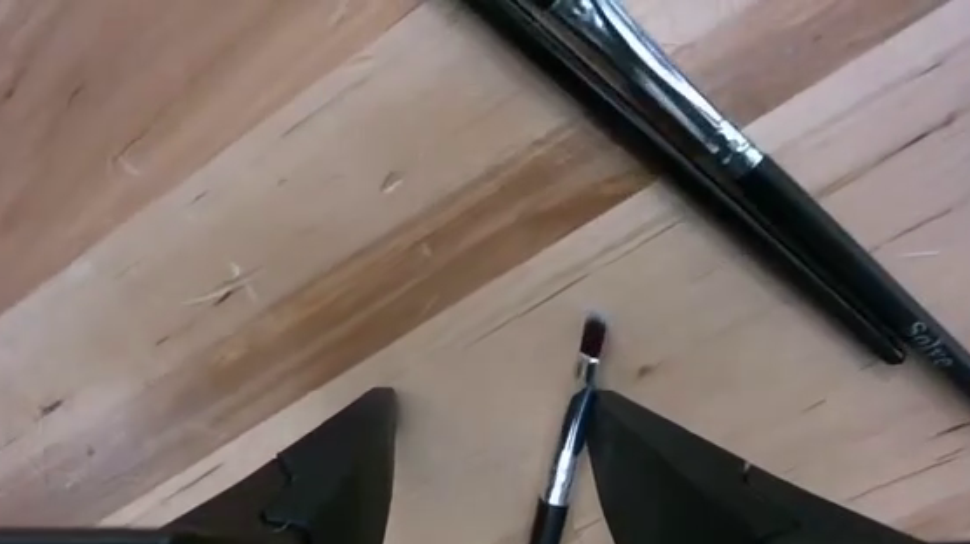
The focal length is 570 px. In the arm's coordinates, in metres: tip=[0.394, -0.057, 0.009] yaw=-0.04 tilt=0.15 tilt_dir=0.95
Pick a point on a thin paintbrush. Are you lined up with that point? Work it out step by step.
Thin paintbrush: pixel (560, 469)
Spot straight below the gripper: (490, 417)
Error right in the picture: about 0.013 m
Error up in the picture: about -0.009 m
Picture right, in the arm's axes = (cos(yaw), sin(yaw)) = (cos(-0.04), sin(-0.04)) = (0.999, -0.040)
Picture up, in the arm's axes = (-sin(yaw), cos(yaw)) = (0.040, 0.999)
Move = error right * picture right + error up * picture up = 0.013 * (0.999, -0.040) + (-0.009) * (0.040, 0.999) = (0.013, -0.010) m
Target = tip + move = (0.394, -0.057) + (0.013, -0.010) = (0.407, -0.067) m
Distance to move = sqrt(0.013^2 + (-0.010)^2) = 0.016 m
Lined up (within 0.02 m)? 0.016 < 0.02, so yes
